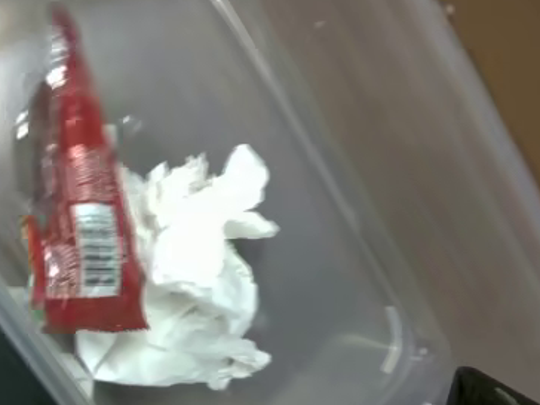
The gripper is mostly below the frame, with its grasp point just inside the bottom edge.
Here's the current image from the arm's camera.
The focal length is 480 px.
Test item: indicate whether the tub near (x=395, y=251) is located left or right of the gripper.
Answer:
right
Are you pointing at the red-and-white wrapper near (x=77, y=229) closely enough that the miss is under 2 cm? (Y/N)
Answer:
N
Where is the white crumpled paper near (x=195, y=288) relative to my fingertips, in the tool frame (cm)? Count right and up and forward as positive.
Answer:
(-0.9, -3.3, 8.7)
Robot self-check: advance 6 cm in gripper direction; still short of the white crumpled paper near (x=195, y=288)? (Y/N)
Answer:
Y
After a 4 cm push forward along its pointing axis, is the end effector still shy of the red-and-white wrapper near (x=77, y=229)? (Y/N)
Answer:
Y
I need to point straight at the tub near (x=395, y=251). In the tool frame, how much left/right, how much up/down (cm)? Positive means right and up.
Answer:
(10.3, -6.6)
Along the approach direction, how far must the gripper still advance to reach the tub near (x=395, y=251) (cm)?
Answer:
17.4
